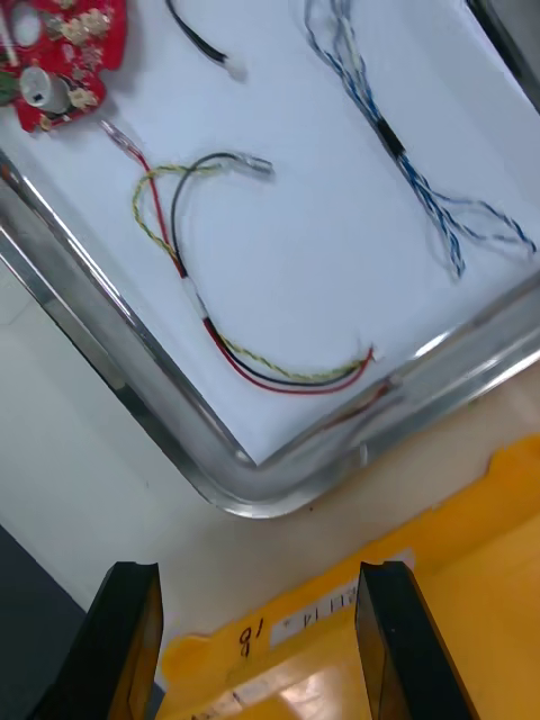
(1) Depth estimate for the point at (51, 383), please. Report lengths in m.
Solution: Roughly 0.257 metres.
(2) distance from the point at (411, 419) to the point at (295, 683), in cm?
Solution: 13.8 centimetres or so.
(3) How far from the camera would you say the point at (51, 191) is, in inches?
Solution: I'd say 9.0 inches.
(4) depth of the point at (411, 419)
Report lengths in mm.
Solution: 213 millimetres.
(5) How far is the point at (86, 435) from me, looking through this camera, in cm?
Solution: Maybe 26.3 centimetres.
